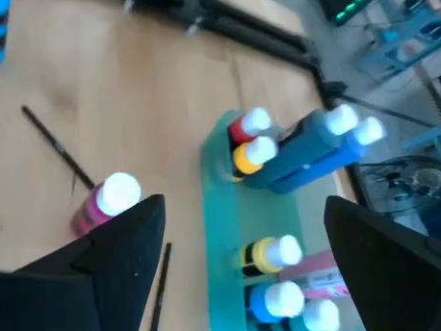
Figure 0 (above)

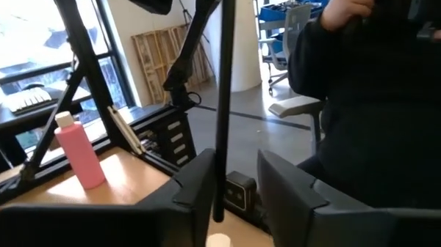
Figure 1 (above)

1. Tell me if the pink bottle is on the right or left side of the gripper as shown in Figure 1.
Left
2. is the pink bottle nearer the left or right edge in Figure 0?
Right
